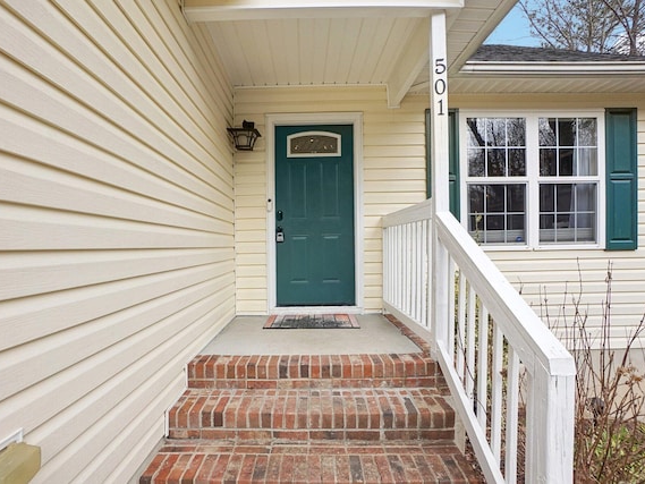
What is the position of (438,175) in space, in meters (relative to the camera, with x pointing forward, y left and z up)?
(2.06, -0.69, 0.40)

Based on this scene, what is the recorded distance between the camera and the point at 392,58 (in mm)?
2900

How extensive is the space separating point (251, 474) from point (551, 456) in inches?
45.8

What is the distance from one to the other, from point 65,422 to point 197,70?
6.95ft

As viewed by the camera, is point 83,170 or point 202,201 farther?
point 202,201

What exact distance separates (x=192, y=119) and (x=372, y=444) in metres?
2.14

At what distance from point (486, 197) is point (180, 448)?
3.41 m

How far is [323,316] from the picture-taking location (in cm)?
319

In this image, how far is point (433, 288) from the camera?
209 cm

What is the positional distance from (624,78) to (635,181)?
103 cm

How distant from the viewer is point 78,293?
1.09 m

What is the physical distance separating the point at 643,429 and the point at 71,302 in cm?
303

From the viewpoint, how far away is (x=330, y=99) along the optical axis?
3389mm

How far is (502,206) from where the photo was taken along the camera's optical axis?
3.59 metres

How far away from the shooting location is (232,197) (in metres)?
3.33

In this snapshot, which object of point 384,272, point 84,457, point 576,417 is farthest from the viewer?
point 384,272

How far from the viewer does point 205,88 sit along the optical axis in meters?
2.45

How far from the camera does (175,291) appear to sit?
1.84m

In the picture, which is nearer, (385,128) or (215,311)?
(215,311)

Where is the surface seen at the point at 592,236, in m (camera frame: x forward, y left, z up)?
(3.62, -2.80, 0.06)

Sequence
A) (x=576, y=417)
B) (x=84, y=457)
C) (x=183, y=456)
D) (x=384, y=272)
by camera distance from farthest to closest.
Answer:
1. (x=384, y=272)
2. (x=576, y=417)
3. (x=183, y=456)
4. (x=84, y=457)

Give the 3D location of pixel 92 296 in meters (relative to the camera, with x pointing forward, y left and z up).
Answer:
(1.15, 0.79, -0.19)

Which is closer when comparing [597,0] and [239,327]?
[239,327]
